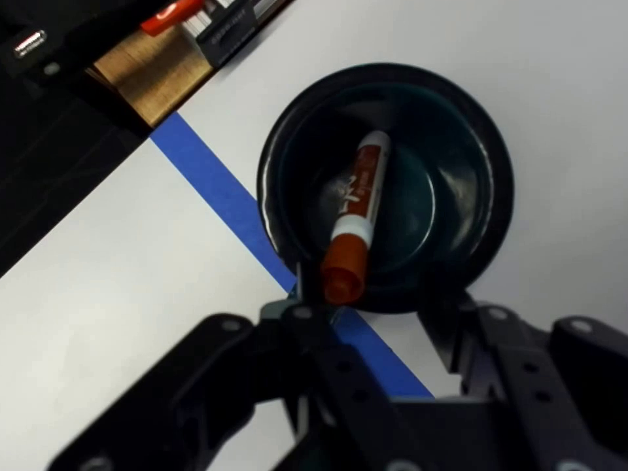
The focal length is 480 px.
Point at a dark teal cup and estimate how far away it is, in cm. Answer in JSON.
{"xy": [448, 187], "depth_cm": 24.1}
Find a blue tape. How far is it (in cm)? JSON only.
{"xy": [186, 151], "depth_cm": 29.5}
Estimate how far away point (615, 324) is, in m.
0.271
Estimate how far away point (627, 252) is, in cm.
27.2
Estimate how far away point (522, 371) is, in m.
0.095
